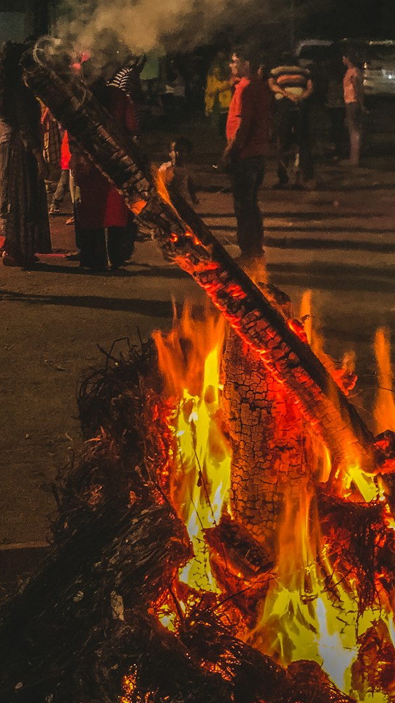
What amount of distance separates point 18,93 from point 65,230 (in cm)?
353

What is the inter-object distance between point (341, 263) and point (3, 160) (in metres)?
3.65

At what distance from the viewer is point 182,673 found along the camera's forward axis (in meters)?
2.82

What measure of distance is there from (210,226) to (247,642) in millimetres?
11162

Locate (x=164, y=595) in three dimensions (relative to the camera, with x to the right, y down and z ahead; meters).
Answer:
(-0.09, 0.67, 3.17)

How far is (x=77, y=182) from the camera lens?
33.9 ft

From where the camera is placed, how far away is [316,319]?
8.93 meters

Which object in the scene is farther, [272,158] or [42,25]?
[42,25]

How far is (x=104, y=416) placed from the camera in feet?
12.7

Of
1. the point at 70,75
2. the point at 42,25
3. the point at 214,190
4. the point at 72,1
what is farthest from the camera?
the point at 42,25

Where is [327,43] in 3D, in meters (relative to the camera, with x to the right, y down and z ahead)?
(3.67, -8.65, 32.14)

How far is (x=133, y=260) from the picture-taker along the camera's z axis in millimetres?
11638

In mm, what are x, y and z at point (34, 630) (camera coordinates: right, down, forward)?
(-454, 775, 3217)

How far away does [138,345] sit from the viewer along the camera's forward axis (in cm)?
798

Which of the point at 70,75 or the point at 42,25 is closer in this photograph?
the point at 70,75

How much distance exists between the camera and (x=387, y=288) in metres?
10.6

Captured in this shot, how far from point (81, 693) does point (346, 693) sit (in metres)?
0.71

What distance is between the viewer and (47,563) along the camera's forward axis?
11.0ft

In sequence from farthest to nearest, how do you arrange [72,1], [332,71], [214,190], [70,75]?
1. [332,71]
2. [214,190]
3. [72,1]
4. [70,75]

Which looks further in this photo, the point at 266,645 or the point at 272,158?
the point at 272,158

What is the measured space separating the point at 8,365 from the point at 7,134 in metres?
3.37

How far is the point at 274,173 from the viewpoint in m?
20.6

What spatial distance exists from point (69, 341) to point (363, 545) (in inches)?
217
